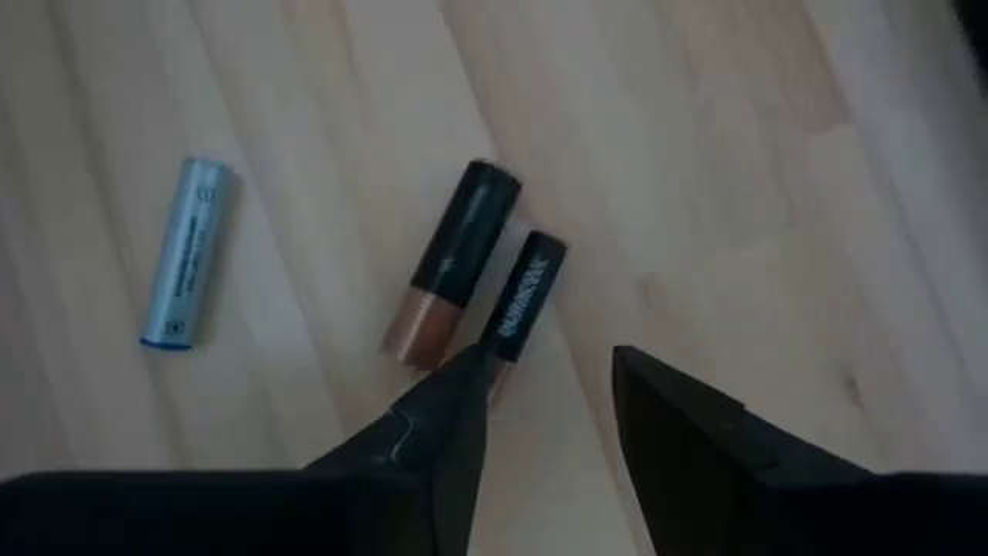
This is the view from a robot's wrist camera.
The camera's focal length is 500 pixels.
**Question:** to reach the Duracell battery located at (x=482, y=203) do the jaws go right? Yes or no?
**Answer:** No.

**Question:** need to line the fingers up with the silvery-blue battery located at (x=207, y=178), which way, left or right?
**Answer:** left

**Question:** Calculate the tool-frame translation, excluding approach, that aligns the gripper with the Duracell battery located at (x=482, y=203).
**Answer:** 1.4 cm to the left; 3.3 cm up.

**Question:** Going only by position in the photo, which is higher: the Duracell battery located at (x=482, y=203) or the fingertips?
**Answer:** The Duracell battery located at (x=482, y=203).

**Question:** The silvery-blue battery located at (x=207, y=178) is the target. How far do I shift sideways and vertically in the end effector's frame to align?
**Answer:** 7.5 cm to the left; 3.8 cm up.

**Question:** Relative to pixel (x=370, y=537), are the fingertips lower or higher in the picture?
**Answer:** Higher.

